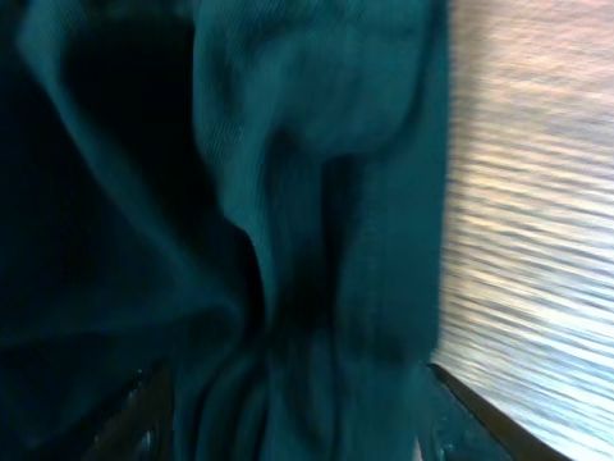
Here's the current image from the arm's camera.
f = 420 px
| the point at <21, 256> camera depth | 16 centimetres |
| the point at <260, 396> observed depth | 13 centimetres |
| viewer distance to the point at <522, 274> | 11 centimetres |
| estimated depth of the point at <549, 67> | 10 centimetres |
| depth to the point at <230, 28> | 11 centimetres |
